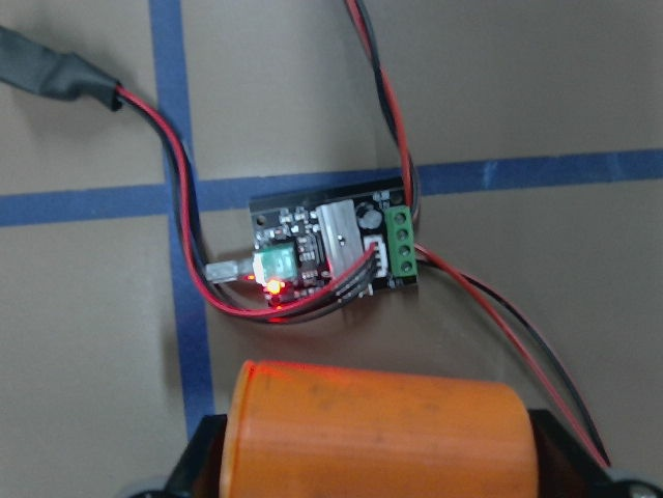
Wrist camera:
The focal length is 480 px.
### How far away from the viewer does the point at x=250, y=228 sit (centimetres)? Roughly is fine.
Approximately 16 cm.

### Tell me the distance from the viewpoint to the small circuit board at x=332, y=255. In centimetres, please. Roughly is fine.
Approximately 15 cm.

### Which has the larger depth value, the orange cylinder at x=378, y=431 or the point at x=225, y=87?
The point at x=225, y=87.

